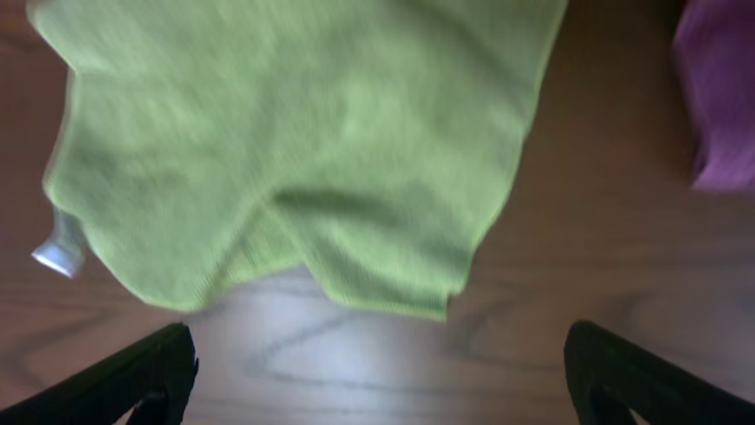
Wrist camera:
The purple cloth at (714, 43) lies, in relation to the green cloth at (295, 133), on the right side of it in the image.
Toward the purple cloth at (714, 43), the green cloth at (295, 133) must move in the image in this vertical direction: up.
